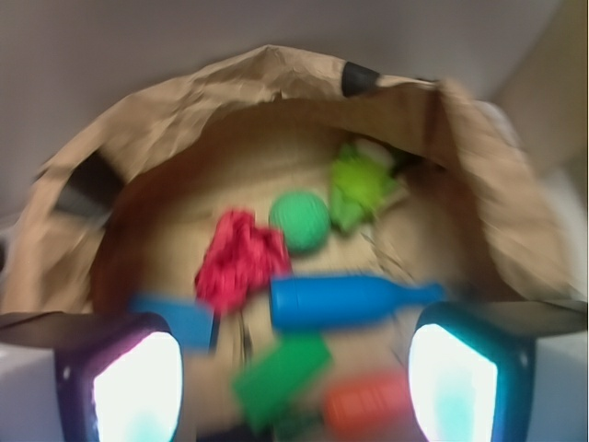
Input: What depth does the camera see the green ball located at (300,221) at? Round it.
Output: 0.20 m
Input: Find the distance between the surface at (282,370) and the camera. Round it.
Output: 0.17 m
Input: How far does the camera sit from the surface at (376,335)? Round it.
Output: 0.18 m
Input: camera to the surface at (248,352) distance pls
Round it.
Output: 0.18 m
Input: the depth at the surface at (430,293)? Round it.
Output: 0.18 m
Input: Please tell me the depth of the surface at (372,155) as seen from the camera. Round it.
Output: 0.20 m
Input: distance the green ball located at (300,221) and the surface at (282,370)
Round it.
Output: 0.09 m
Input: I'd like the distance from the camera to the surface at (226,339). Round it.
Output: 0.19 m
